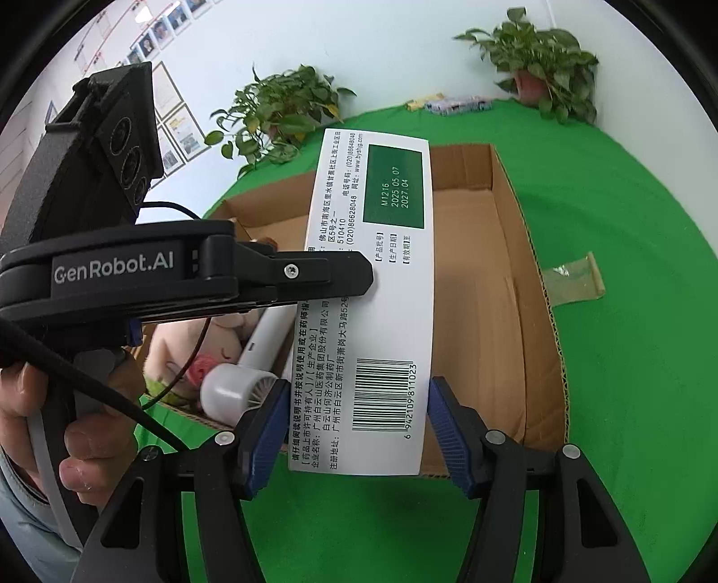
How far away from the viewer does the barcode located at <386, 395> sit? approximately 11.0 centimeters
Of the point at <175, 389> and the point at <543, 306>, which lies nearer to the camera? the point at <543, 306>
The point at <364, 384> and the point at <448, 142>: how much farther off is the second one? approximately 37.8 centimeters
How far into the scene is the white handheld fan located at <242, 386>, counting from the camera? approximately 20.2 centimeters
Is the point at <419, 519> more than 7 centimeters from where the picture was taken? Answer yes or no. yes
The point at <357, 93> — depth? approximately 82.4 centimeters
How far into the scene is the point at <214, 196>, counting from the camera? approximately 138.2 centimeters
